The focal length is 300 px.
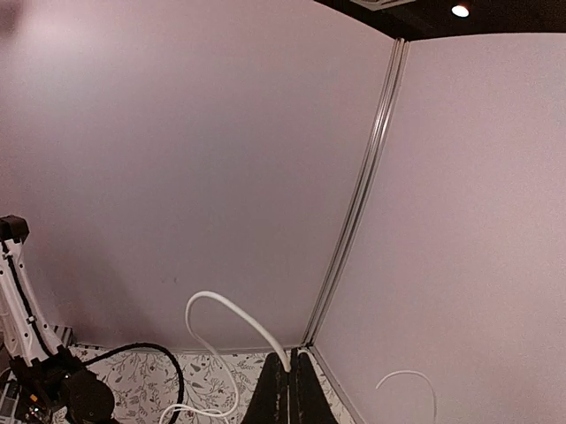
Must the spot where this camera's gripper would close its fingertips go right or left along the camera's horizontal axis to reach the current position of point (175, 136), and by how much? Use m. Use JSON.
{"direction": "left", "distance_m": 0.230}

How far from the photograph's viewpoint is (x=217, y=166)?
651 millimetres

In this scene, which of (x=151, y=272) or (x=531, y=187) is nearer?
(x=531, y=187)

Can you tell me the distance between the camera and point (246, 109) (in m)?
0.628

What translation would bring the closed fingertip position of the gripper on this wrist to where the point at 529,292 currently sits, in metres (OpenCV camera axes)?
(0.391, 0.080, 0.265)

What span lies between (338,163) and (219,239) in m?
0.350

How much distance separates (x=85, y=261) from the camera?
0.612 metres

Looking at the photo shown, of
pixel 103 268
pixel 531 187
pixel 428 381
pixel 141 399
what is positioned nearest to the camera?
pixel 531 187

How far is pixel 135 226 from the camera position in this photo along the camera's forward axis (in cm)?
63.1

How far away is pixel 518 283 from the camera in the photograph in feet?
1.246

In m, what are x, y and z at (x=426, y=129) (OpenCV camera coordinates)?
(0.319, -0.181, 0.607)

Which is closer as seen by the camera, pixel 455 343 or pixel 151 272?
pixel 455 343

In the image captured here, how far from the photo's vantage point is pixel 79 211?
1.874 ft

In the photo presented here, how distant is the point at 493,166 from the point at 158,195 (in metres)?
0.680

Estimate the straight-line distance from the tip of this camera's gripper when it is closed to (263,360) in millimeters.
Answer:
783

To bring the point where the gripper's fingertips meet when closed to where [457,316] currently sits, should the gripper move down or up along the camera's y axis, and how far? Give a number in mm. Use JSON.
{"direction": "down", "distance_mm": 148}

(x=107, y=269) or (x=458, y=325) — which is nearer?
(x=458, y=325)

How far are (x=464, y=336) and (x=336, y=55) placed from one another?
66.6 cm

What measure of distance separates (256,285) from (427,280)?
1.456 feet

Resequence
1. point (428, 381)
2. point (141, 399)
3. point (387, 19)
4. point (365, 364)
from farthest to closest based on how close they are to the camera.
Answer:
point (387, 19) > point (365, 364) > point (141, 399) > point (428, 381)

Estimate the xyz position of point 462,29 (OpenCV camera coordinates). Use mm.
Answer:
(1929, -1959, 2467)

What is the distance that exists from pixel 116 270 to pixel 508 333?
0.831 metres

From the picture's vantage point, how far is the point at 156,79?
54.0 cm

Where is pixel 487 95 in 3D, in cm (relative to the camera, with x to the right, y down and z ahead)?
(39.0, -21.9, 45.8)

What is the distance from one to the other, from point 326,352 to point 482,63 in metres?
0.861

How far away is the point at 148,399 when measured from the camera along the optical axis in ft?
1.786

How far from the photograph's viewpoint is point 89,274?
626 millimetres
